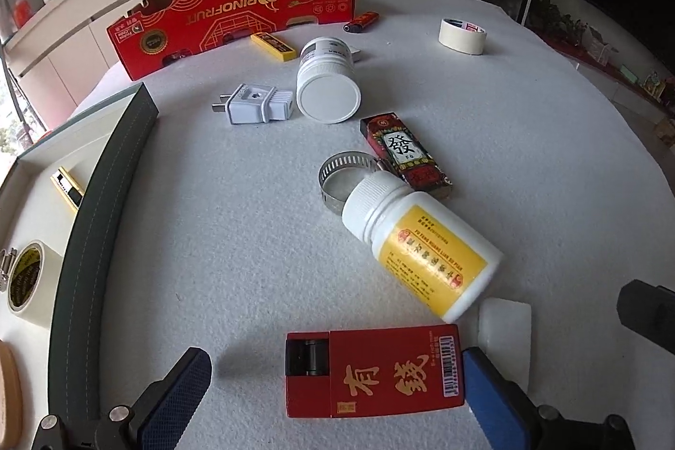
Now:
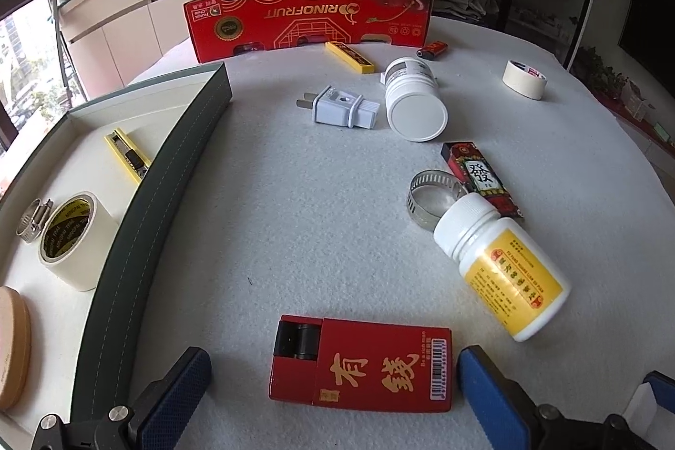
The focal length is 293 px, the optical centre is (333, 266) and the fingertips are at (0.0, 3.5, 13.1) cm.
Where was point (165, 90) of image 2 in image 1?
[96, 120]
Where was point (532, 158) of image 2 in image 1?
[470, 117]
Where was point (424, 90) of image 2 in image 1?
[330, 71]
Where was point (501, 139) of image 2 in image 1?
[432, 103]
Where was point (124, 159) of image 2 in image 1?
[67, 197]
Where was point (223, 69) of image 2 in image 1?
[143, 89]
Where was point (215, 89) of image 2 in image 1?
[137, 110]
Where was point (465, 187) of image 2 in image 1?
[380, 163]
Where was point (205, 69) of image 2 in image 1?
[126, 93]
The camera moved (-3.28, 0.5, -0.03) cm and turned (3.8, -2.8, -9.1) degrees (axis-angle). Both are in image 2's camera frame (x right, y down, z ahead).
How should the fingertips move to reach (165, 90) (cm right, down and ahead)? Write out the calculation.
In image 1: (96, 120)
Lens distortion: too large to triangulate
Depth: about 19.3 cm
Right of the camera: about -14.9 cm
Down from the camera: about -15.5 cm
From the fingertips = (right, down, depth) - fingertips = (-14.9, -15.5, 19.3) - (0.0, 3.5, 13.1) = (-14.9, -19.0, 6.2) cm
Between the fingers? no
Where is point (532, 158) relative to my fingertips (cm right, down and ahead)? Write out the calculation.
In image 1: (470, 117)
Lens distortion: too large to triangulate
Depth: about 17.9 cm
Right of the camera: about 15.5 cm
Down from the camera: about -8.4 cm
From the fingertips = (right, down, depth) - fingertips = (15.5, -8.4, 17.9) - (0.0, 3.5, 13.1) = (15.5, -11.9, 4.8) cm
Between the fingers? no
